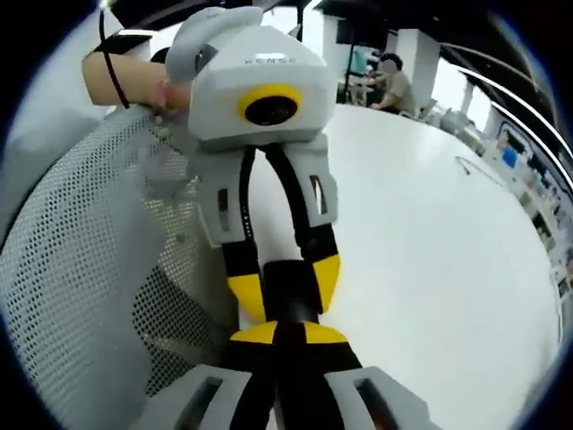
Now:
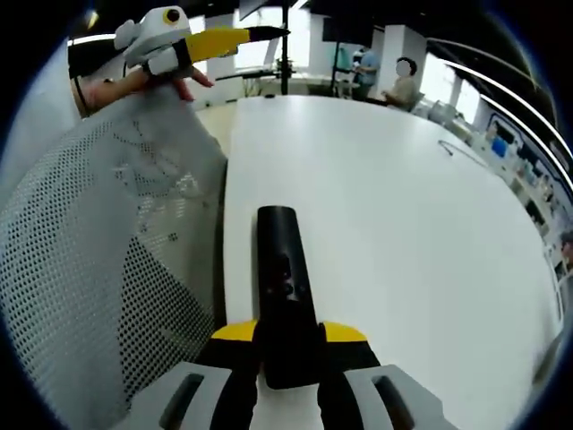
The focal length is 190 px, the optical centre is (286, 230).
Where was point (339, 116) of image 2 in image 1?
[352, 125]
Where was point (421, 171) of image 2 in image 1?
[436, 193]
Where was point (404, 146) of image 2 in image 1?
[419, 162]
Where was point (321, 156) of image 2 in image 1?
[333, 175]
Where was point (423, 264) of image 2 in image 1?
[429, 306]
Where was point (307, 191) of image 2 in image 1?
hidden
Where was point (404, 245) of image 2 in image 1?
[413, 285]
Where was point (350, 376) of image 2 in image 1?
on the gripper
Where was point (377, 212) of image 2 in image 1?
[388, 247]
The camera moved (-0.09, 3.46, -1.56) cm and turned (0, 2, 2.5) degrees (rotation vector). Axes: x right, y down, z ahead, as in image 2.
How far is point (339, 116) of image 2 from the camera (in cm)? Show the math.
In image 1: (352, 125)
Lens distortion: too large to triangulate
Depth ≈ 45.9 cm
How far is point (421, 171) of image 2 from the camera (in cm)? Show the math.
In image 1: (436, 193)
Lens distortion: too large to triangulate
Depth ≈ 28.6 cm
